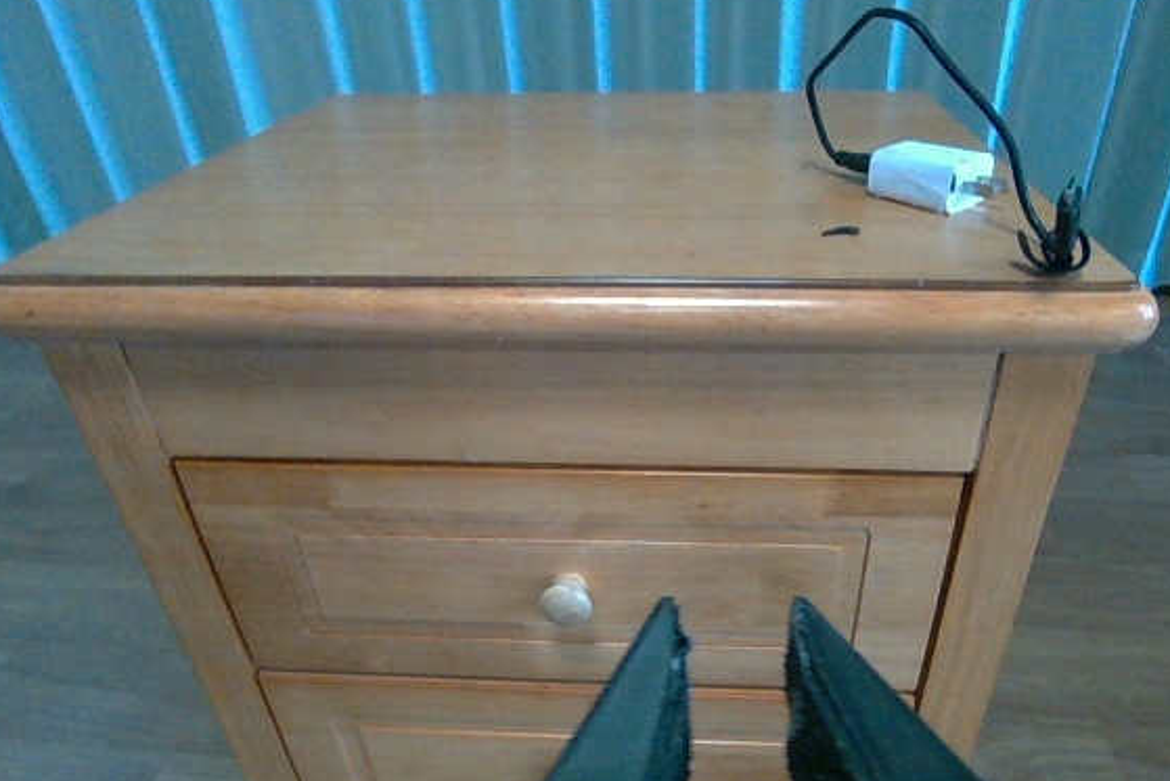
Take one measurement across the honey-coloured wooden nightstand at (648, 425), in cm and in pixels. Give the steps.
Physical size ≈ 47.7 cm
Edge pixels: (190, 657), (1014, 241)
Apparent size = √((1014 - 190)² + (657 - 241)²) = 923 px
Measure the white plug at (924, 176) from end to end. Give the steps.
Physical size ≈ 6.2 cm
Edge pixels: (868, 167), (1000, 188)
Apparent size = √((1000 - 868)² + (188 - 167)²) = 134 px
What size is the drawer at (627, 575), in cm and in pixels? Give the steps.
Physical size ≈ 36.9 cm
Edge pixels: (214, 565), (937, 584)
Apparent size = √((937 - 214)² + (584 - 565)²) = 723 px
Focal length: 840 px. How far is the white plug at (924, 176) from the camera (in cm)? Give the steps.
Depth = focal length × physical size / apparent size = 840 × 6.2 / 134 = 38.9 cm
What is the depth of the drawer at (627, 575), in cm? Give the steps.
Depth = focal length × physical size / apparent size = 840 × 36.9 / 723 = 42.9 cm
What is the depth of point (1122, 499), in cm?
101.5
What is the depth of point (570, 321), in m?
0.33
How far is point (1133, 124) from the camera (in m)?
1.28
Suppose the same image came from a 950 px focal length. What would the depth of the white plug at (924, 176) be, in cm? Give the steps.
Depth = focal length × physical size / apparent size = 950 × 6.2 / 134 = 44.0 cm
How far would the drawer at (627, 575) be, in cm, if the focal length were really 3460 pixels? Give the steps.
Depth = focal length × physical size / apparent size = 3460 × 36.9 / 723 = 176.6 cm
